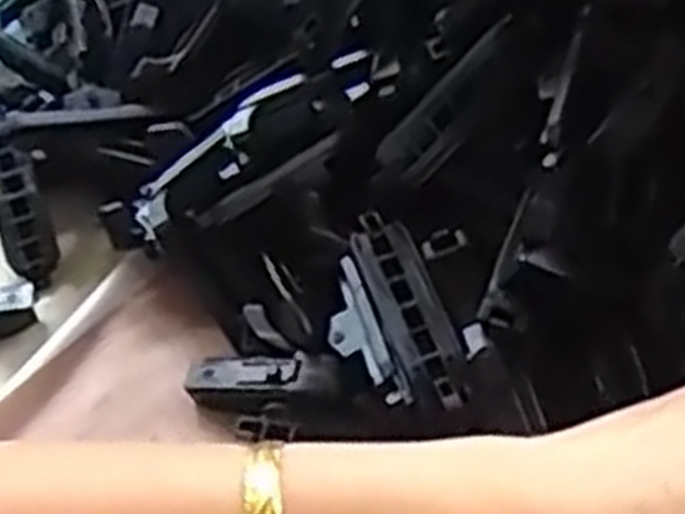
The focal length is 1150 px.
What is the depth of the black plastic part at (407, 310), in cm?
34.7
